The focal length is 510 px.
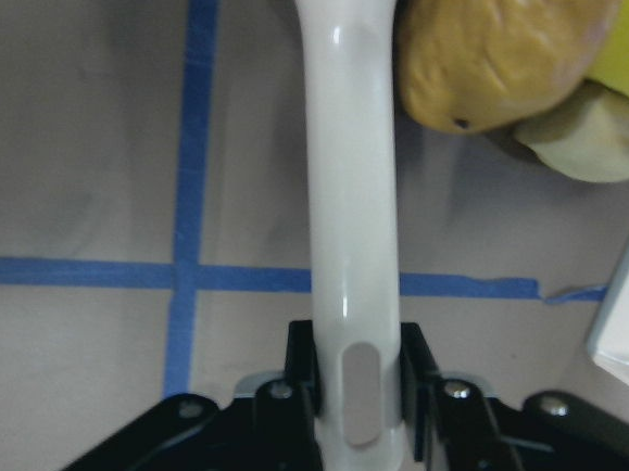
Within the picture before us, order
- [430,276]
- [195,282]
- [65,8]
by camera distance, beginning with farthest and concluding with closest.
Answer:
[430,276]
[195,282]
[65,8]

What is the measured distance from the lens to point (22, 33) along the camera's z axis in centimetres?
16.0

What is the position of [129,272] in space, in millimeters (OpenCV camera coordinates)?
(-67, 14, 184)

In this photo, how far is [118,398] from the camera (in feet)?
0.64

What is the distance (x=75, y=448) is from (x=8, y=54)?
143 mm

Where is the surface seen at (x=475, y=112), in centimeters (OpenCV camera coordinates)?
(4.9, -3.8, 15.4)

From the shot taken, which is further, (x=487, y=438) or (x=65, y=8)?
(x=65, y=8)

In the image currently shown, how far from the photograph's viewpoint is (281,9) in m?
0.17

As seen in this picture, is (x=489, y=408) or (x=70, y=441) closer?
(x=489, y=408)

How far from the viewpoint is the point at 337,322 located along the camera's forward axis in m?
0.14

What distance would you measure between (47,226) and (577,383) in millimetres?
240

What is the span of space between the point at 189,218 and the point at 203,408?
0.09m

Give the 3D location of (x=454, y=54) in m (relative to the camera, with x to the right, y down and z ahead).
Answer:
(0.040, -0.052, 0.144)

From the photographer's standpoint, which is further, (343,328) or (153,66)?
(153,66)

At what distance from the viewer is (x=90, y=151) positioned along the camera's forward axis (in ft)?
0.56

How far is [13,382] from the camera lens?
0.603 feet

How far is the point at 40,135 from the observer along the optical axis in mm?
168

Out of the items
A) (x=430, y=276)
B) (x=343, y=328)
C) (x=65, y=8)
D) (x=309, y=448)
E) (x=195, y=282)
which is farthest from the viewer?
(x=430, y=276)

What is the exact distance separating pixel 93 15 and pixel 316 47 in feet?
0.26

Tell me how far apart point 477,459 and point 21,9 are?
6.97 inches

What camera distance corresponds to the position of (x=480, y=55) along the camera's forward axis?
141 mm

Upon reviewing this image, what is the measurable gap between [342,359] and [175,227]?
83 millimetres

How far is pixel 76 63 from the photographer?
6.51 inches
